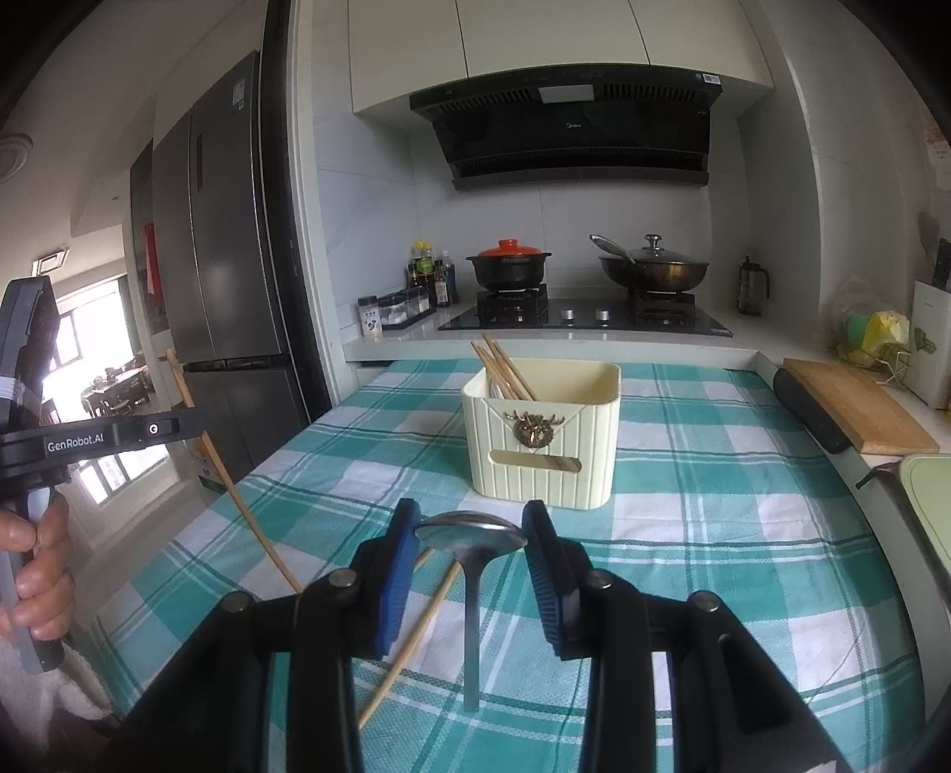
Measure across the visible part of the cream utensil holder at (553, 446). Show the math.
Physical span ≈ 15.1 cm
Edges: (466, 429), (616, 436)
Apparent span = √((616 − 466)² + (436 − 429)²) = 150 px
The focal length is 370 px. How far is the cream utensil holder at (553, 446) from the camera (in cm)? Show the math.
Depth = focal length × physical span ÷ apparent span = 370 × 15.1 ÷ 150 = 37.2 cm
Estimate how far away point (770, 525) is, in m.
0.279
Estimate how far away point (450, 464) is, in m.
0.478
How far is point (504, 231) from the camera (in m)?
1.214
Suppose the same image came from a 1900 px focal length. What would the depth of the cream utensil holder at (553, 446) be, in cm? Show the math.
Depth = focal length × physical span ÷ apparent span = 1900 × 15.1 ÷ 150 = 191.3 cm
